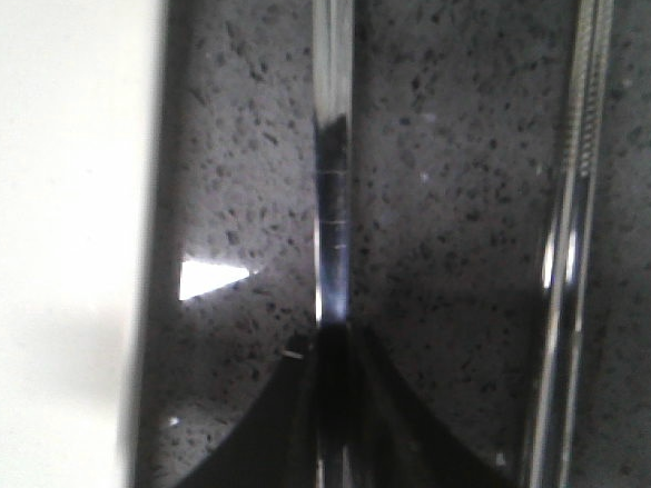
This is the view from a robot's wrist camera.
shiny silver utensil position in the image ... (331, 139)
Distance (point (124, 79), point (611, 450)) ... 5.6 in
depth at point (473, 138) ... 4.9 in
